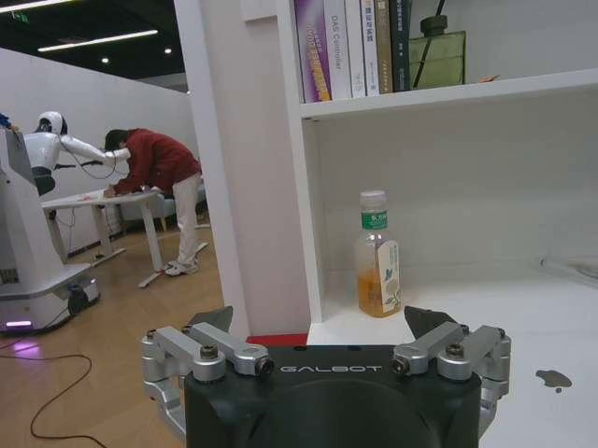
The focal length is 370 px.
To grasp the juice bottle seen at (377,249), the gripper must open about 6.6 centimeters.
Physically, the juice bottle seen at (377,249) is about 20.3 centimeters in length.
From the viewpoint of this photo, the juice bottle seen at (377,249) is 57.1 centimeters away.
